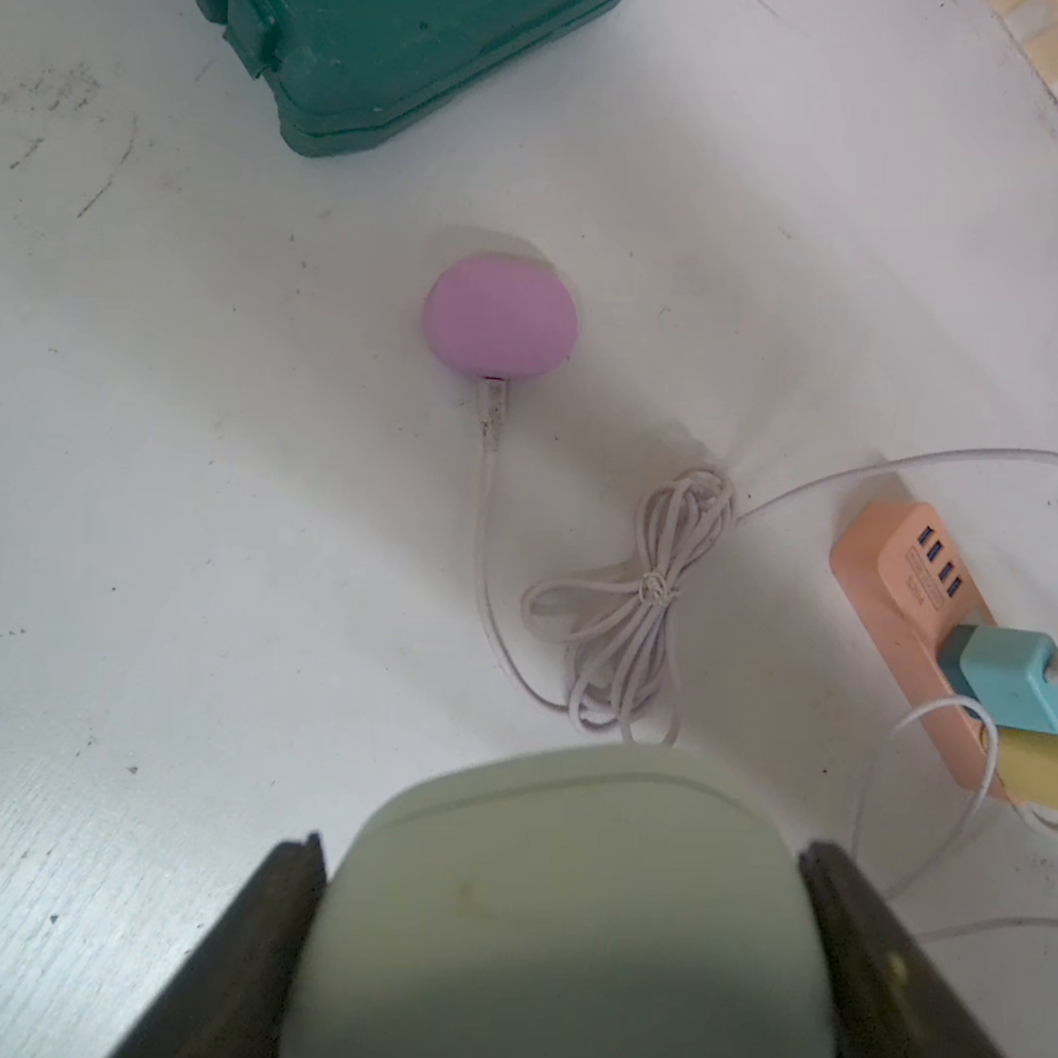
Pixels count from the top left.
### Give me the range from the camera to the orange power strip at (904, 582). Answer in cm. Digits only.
35.9

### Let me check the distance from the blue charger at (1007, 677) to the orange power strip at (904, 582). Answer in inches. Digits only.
2.2

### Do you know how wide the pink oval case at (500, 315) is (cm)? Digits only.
6.1

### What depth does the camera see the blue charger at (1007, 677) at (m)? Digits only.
0.334

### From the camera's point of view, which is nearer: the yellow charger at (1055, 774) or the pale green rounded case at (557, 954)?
pale green rounded case

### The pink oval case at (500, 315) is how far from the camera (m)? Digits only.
0.281

